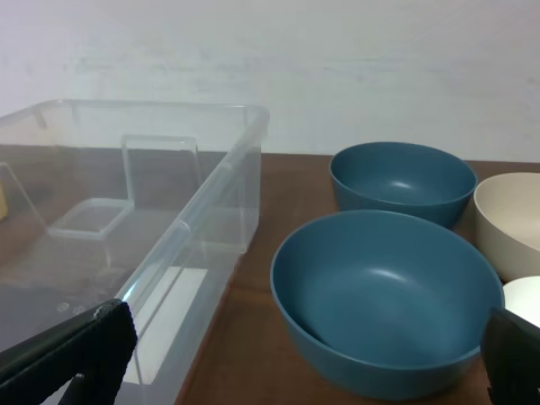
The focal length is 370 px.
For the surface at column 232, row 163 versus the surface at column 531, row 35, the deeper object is the surface at column 531, row 35.
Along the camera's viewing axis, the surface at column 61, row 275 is 37.7 centimeters out.
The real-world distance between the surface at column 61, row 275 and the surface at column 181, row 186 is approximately 15.1 centimeters.
